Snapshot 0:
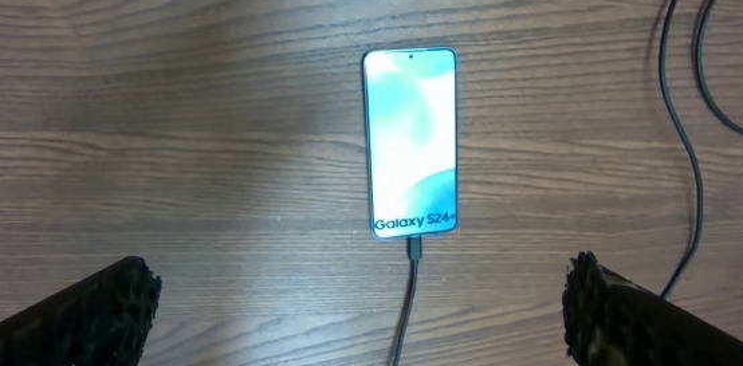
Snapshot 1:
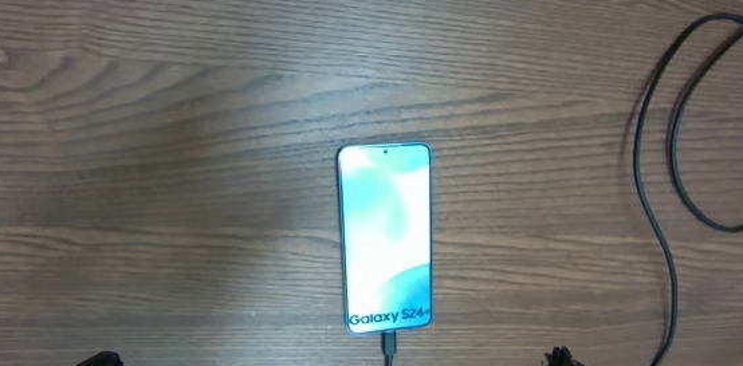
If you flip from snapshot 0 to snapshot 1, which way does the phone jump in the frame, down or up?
down

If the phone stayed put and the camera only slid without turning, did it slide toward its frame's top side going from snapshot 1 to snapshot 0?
no

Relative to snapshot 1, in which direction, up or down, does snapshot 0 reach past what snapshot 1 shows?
down

